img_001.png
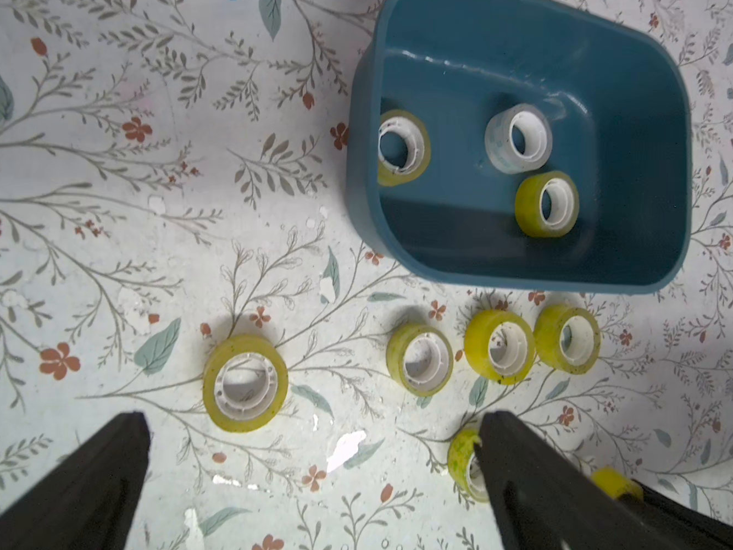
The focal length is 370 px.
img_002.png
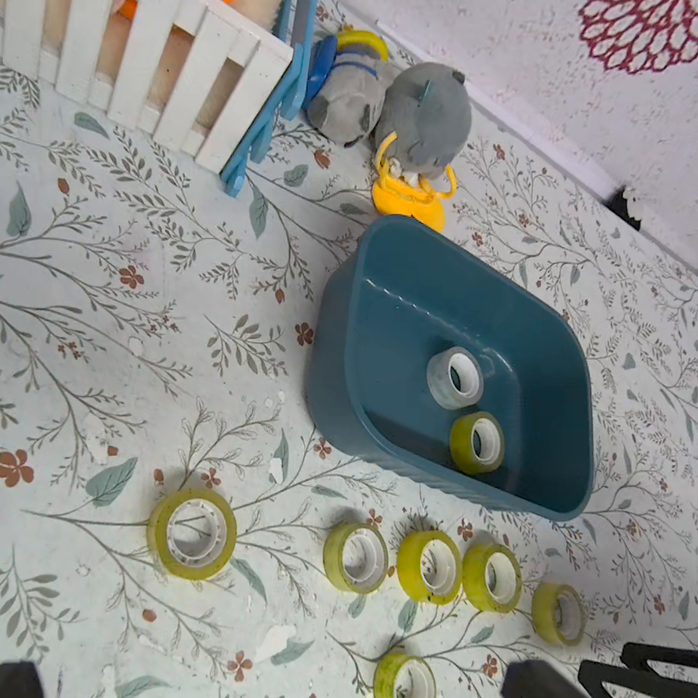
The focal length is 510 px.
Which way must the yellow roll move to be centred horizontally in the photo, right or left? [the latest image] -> Right.
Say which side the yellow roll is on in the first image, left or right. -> Right.
